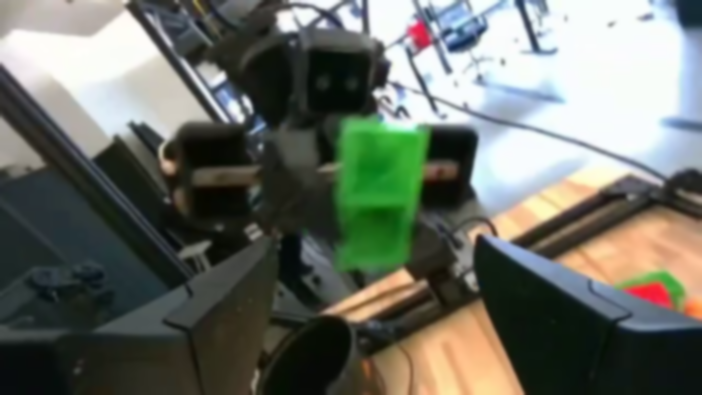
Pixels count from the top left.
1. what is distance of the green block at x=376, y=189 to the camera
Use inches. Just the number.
5.8
